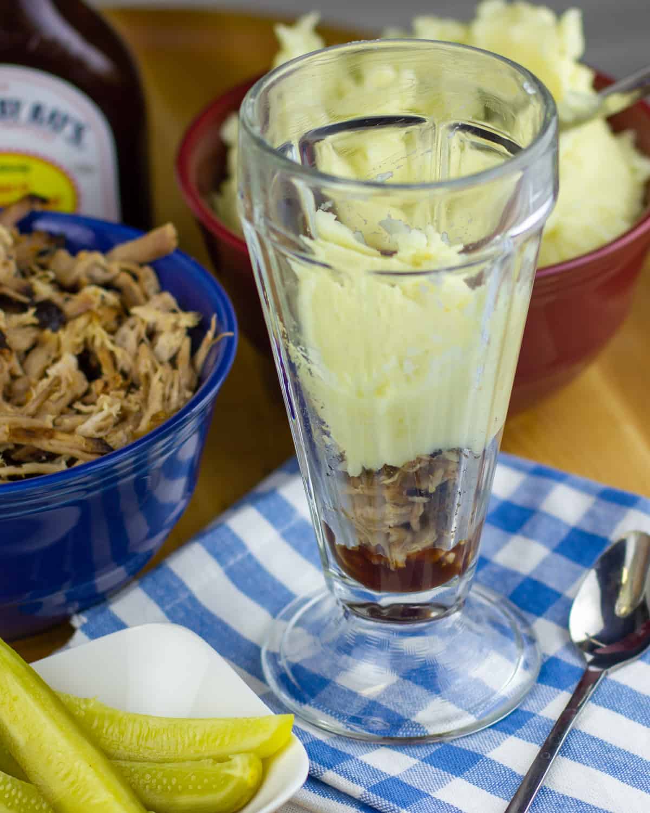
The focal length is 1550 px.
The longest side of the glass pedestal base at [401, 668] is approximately 3.3 inches.
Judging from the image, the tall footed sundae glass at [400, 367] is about 7.4 inches long.
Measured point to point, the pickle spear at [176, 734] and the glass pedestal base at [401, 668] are 3.4 inches apart.
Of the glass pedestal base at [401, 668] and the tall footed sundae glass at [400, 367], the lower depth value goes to the tall footed sundae glass.
